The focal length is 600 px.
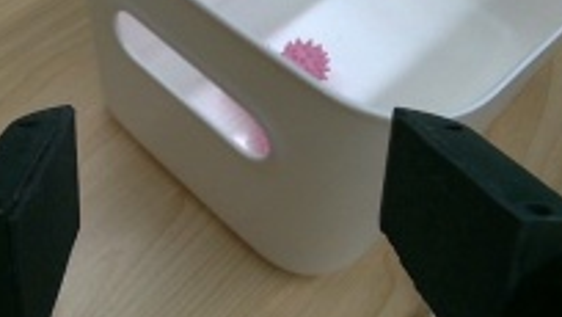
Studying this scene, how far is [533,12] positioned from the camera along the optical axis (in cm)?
39.1

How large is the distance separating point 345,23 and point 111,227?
0.202 metres

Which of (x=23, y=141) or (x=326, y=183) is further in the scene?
(x=326, y=183)

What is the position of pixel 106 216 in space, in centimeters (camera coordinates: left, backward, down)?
(9.0, -29.9, 3.0)

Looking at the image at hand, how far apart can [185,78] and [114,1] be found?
0.120 meters

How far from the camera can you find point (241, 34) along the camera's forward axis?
18.2cm

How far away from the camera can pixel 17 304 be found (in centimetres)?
7.0

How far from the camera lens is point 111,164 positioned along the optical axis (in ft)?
1.033

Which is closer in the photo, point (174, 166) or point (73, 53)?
point (174, 166)

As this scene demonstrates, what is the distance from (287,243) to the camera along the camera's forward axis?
265 mm

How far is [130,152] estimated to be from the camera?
32.0cm

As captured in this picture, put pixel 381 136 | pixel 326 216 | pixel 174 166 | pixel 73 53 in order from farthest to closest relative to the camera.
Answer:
pixel 73 53, pixel 174 166, pixel 326 216, pixel 381 136

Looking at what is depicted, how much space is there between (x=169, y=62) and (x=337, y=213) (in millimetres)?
162

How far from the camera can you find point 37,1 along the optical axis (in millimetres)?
365

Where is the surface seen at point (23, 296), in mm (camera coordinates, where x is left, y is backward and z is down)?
(32, -71, 17)

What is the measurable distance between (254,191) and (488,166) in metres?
0.166

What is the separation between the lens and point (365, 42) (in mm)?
389

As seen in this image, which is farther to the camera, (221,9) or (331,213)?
(221,9)

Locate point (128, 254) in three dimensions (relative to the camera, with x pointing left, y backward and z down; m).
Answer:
(0.076, -0.292, 0.048)

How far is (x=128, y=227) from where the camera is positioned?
29.9 centimetres

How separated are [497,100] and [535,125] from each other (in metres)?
0.195

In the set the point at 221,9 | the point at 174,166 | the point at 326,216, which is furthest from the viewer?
the point at 221,9

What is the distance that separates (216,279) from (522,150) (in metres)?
0.194
